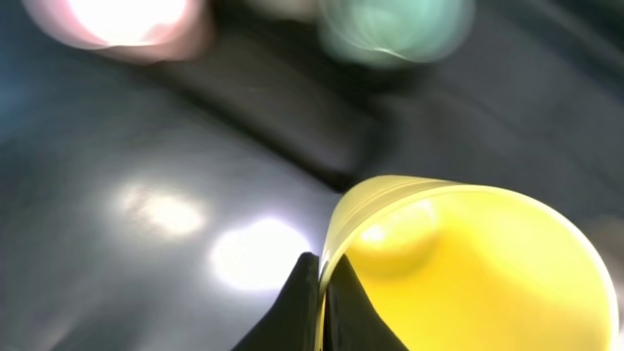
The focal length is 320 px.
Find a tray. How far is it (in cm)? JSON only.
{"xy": [292, 116], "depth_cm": 29.6}
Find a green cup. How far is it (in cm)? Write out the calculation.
Pixel: (396, 28)
Opposite edges: (319, 34), (467, 34)
Span in pixels = 467 - 319 = 148 px
Actual span ≈ 14.9 cm
Distance from the camera = focal length × actual span / span in pixels = 320 × 14.9 / 148 = 32.2 cm
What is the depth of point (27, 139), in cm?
27.1
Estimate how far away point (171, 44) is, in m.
0.276
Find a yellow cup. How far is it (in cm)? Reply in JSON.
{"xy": [468, 273], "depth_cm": 14.4}
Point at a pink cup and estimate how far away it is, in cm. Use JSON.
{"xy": [116, 19], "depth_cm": 19.8}
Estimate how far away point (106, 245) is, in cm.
28.6
